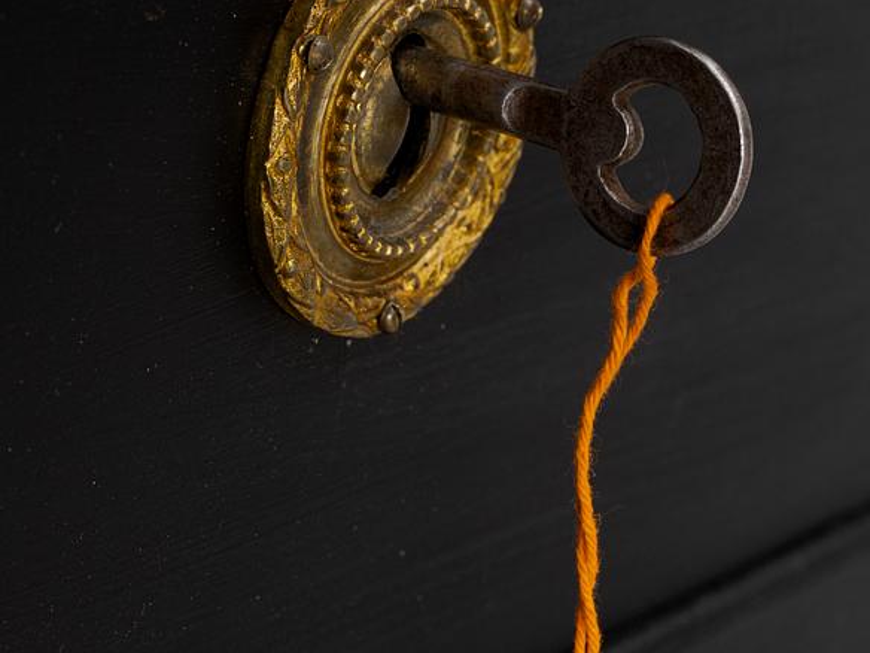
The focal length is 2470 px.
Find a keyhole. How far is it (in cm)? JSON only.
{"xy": [407, 139], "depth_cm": 30.9}
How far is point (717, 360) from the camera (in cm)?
38.1
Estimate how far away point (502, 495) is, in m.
0.345
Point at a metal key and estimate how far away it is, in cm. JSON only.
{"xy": [605, 128], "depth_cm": 27.8}
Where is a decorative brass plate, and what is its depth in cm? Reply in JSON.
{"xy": [361, 134], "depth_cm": 30.0}
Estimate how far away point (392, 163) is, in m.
0.308
